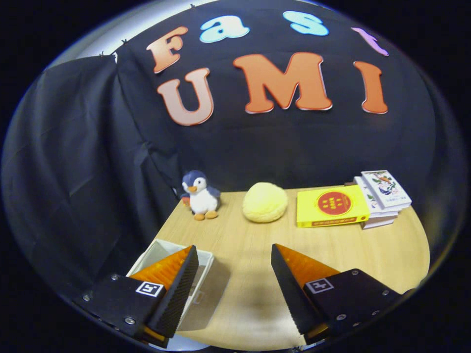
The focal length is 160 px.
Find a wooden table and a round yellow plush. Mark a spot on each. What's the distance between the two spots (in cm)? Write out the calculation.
Wooden table: pixel (356, 250), depth ≈ 34.9 cm
Round yellow plush: pixel (265, 201), depth ≈ 53.8 cm
Offset across the image ≈ 32.4 cm
Depth offset = 53.8 − 34.9 = 18.9 cm
Straight-line distance = √(offset across the image² + depth offset²) = √(32.4² + 18.9²) = 37.5 cm
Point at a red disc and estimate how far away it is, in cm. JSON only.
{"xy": [331, 206], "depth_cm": 48.3}
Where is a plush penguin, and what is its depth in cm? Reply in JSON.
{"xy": [201, 195], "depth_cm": 64.4}
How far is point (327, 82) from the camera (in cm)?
42.6
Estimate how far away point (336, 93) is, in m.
0.440
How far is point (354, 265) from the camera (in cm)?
31.0
